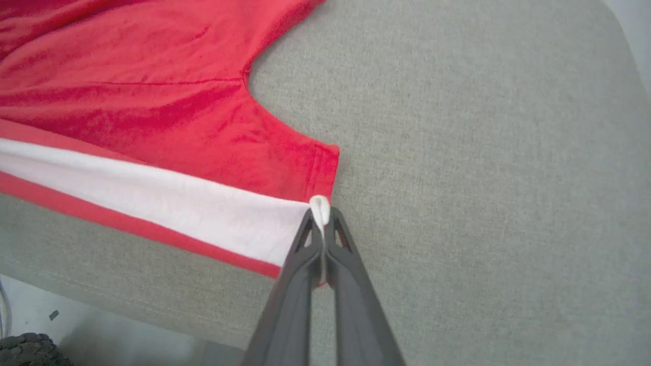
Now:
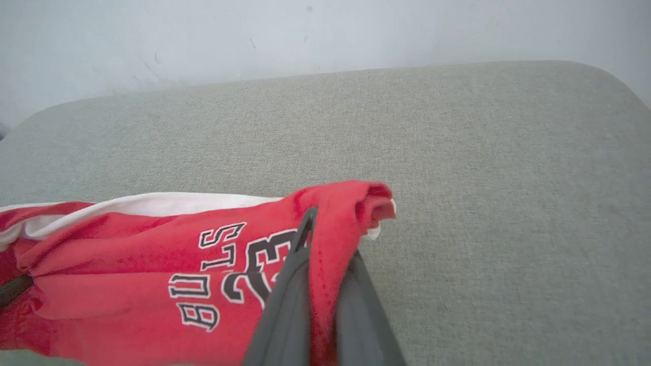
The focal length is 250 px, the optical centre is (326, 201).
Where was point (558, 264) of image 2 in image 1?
[503, 138]
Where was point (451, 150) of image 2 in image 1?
[446, 31]
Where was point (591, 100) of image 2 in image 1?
[580, 26]
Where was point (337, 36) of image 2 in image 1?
out of view
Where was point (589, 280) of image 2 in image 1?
[523, 155]
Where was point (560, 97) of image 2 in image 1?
[555, 15]
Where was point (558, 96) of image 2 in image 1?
[555, 14]
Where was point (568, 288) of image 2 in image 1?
[505, 157]
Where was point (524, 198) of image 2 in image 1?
[494, 84]
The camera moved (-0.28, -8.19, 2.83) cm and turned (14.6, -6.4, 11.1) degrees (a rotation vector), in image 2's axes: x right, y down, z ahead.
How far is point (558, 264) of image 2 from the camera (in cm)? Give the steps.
Same point in image 1: (503, 138)
Lens distortion: too large to triangulate
Depth by eye ≈ 18.6 cm
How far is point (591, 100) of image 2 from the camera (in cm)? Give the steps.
Same point in image 1: (580, 26)
Lens distortion: too large to triangulate
Depth by eye ≈ 27.4 cm
